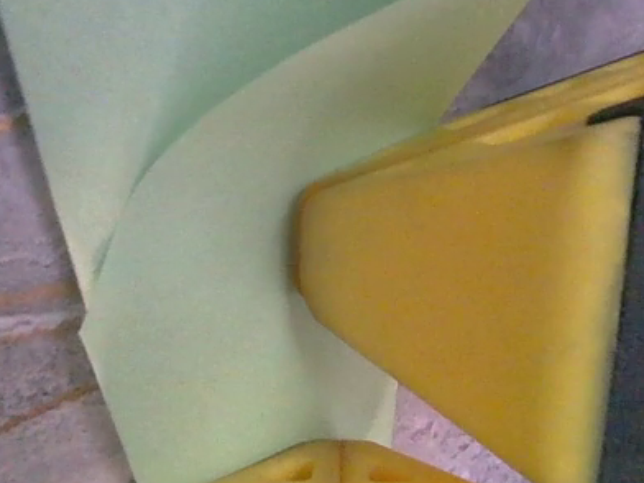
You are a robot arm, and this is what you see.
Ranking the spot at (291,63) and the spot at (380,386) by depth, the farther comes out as the spot at (380,386).
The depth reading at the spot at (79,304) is 66 millimeters.
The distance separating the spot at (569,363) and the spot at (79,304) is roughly 48 millimeters.
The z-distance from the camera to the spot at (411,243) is 66 millimeters.
